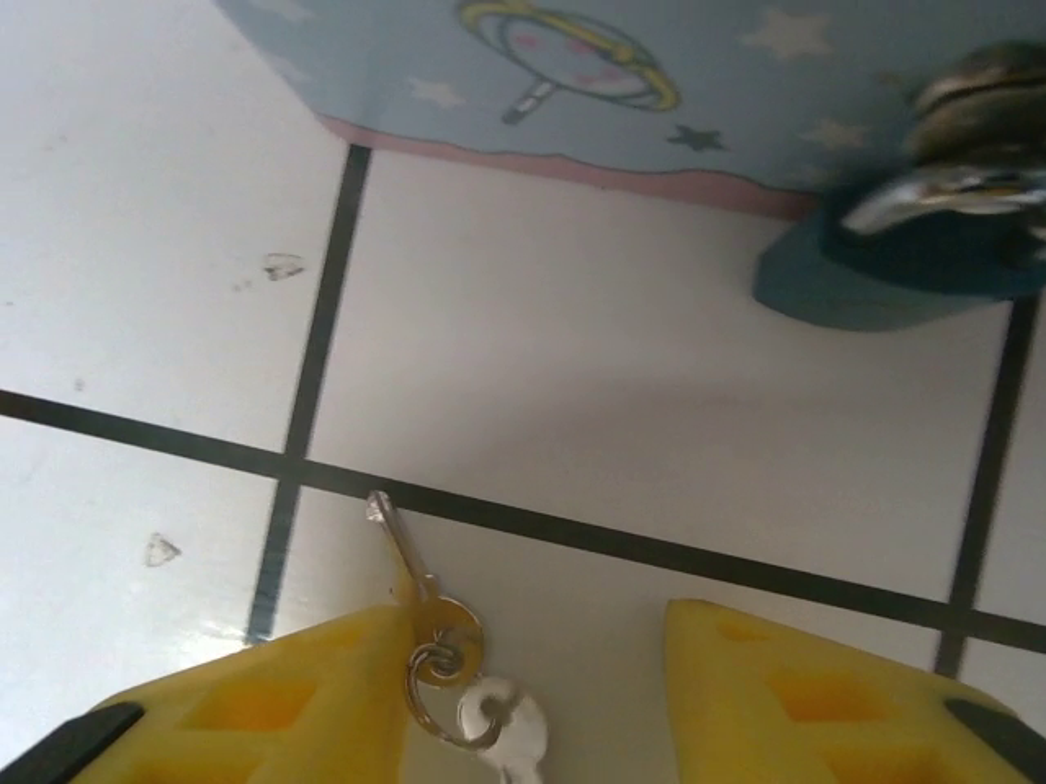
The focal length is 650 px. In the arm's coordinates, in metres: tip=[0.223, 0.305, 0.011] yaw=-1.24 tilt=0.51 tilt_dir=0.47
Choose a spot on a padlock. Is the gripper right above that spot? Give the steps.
Padlock: pixel (916, 245)
Spot straight below the gripper: (537, 631)
Error right in the picture ≈ 0.041 m
Error up in the picture ≈ 0.047 m
Picture right, in the arm's axes = (cos(yaw), sin(yaw)) = (cos(-1.24), sin(-1.24)) = (0.325, -0.946)
Picture up, in the arm's axes = (-sin(yaw), cos(yaw)) = (0.946, 0.325)
Move = error right * picture right + error up * picture up = 0.041 * (0.325, -0.946) + 0.047 * (0.946, 0.325) = (0.058, -0.024) m
Target = tip + move = (0.223, 0.305) + (0.058, -0.024) = (0.281, 0.281) m
Distance to move = sqrt(0.058^2 + (-0.024)^2) = 0.063 m
Lined up (within 0.02 m)? 0.063 >= 0.02, so no
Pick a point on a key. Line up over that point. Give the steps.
Key: pixel (396, 547)
Spot straight below the gripper: (537, 631)
Error right in the picture ≈ -0.021 m
Error up in the picture ≈ 0.013 m
Picture right, in the arm's axes = (cos(yaw), sin(yaw)) = (cos(-1.24), sin(-1.24)) = (0.325, -0.946)
Picture up, in the arm's axes = (-sin(yaw), cos(yaw)) = (0.946, 0.325)
Move = error right * picture right + error up * picture up = -0.021 * (0.325, -0.946) + 0.013 * (0.946, 0.325) = (0.005, 0.024) m
Target = tip + move = (0.223, 0.305) + (0.005, 0.024) = (0.228, 0.329) m
Distance to move = sqrt(0.005^2 + 0.024^2) = 0.025 m
Lined up before the move (within 0.02 m)? 0.025 >= 0.02, so no
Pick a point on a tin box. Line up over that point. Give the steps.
Tin box: pixel (654, 67)
Spot straight below the gripper: (537, 631)
Error right in the picture ≈ 0.014 m
Error up in the picture ≈ 0.062 m
Picture right, in the arm's axes = (cos(yaw), sin(yaw)) = (cos(-1.24), sin(-1.24)) = (0.325, -0.946)
Picture up, in the arm's axes = (-sin(yaw), cos(yaw)) = (0.946, 0.325)
Move = error right * picture right + error up * picture up = 0.014 * (0.325, -0.946) + 0.062 * (0.946, 0.325) = (0.063, 0.007) m
Target = tip + move = (0.223, 0.305) + (0.063, 0.007) = (0.286, 0.312) m
Distance to move = sqrt(0.063^2 + 0.007^2) = 0.063 m
Lined up before the move (within 0.02 m)? 0.063 >= 0.02, so no
